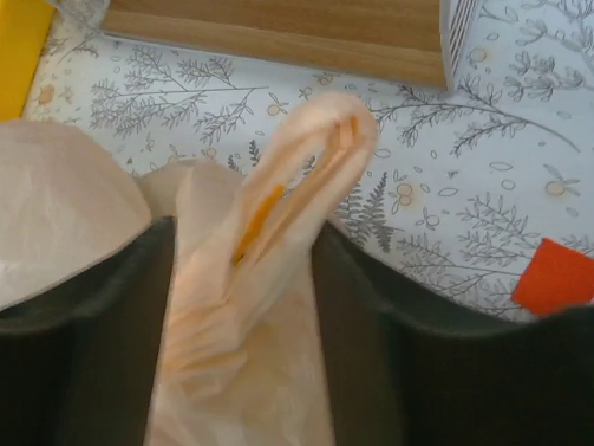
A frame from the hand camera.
Pushing the orange tag near <561, 279> leftward: does that bring it nearer the image centre?
A. no
B. yes
Answer: B. yes
Which way should the orange tag near <561, 279> slide to get closer to the centre of the photo, right or left?
A. left
B. right
Answer: A. left
